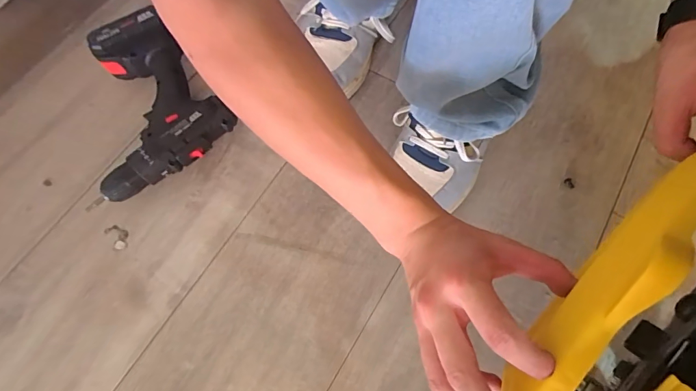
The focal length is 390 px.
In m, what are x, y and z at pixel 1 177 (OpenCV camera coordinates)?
(-0.443, -0.022, 0.552)

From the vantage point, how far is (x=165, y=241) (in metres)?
0.51

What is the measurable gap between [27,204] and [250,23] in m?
0.44

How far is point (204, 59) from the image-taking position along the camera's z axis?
0.917ft

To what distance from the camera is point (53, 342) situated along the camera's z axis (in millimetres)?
468

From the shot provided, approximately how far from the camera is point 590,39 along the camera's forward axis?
1.865ft

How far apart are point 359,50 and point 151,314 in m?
0.41

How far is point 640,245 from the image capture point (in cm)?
23.0

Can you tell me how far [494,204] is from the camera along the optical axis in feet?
1.58

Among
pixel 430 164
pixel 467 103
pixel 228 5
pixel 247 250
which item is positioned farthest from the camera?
pixel 247 250

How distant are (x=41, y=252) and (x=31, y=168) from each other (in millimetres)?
126

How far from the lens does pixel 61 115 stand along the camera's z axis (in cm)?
58.7

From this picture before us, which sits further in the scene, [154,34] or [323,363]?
[154,34]

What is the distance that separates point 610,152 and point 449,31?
350 millimetres

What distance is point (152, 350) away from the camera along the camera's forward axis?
1.483ft

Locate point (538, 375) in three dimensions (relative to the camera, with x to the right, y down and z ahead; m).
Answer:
(0.112, 0.105, 0.214)

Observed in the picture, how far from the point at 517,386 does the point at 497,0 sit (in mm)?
256

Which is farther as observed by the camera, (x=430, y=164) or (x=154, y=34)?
(x=154, y=34)

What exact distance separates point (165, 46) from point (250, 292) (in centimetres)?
35.5

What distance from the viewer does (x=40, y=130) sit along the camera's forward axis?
578 millimetres

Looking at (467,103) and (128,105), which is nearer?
(467,103)

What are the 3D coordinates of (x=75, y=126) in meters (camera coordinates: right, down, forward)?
(-0.364, -0.093, 0.568)

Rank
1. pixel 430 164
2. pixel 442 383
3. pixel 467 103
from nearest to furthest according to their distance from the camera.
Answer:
pixel 442 383
pixel 467 103
pixel 430 164
